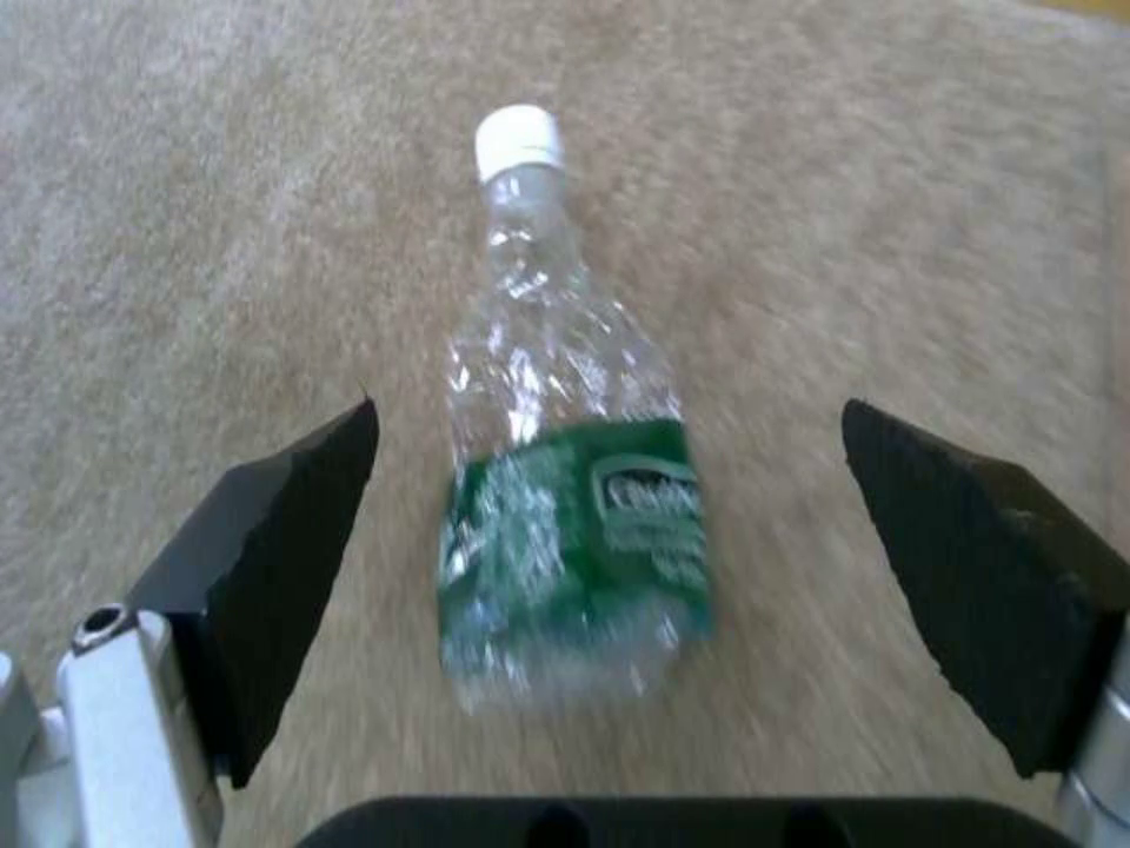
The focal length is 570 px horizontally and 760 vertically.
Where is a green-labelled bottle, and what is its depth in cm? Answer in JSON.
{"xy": [577, 508], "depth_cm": 18.6}
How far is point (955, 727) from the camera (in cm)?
17.1
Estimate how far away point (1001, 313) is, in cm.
21.4
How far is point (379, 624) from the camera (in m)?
0.211
